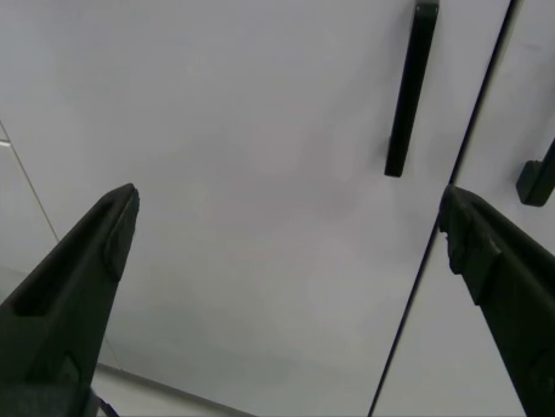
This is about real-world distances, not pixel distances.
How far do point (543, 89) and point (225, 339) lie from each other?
42.1 centimetres

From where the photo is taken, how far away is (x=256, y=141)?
0.295 m

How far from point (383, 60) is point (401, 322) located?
0.835 feet

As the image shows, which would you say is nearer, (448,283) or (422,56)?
(422,56)

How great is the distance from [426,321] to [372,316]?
0.162ft

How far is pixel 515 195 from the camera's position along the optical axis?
271mm

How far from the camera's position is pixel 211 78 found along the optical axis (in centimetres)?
27.1

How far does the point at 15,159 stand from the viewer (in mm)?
396

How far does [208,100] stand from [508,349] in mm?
242

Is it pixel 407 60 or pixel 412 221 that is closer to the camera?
pixel 407 60

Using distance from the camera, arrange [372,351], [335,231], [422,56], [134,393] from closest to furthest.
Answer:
[422,56] < [335,231] < [372,351] < [134,393]

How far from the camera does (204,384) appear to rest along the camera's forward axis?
24.17 inches

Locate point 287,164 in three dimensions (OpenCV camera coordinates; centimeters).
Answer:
(0.7, -3.3, 30.1)

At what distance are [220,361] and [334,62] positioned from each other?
17.33 inches

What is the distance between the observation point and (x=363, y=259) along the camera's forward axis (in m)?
0.343

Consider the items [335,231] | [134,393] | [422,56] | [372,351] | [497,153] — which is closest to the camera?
[422,56]

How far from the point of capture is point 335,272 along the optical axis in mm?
363

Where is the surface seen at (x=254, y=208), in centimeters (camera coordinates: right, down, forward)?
(-2.0, 0.0, 34.0)

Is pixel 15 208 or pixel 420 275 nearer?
pixel 420 275

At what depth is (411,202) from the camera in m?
0.293

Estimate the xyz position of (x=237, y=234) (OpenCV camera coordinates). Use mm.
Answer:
(-38, 24, 368)

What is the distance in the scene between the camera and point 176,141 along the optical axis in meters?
0.316

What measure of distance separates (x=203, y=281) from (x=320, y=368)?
17.9cm
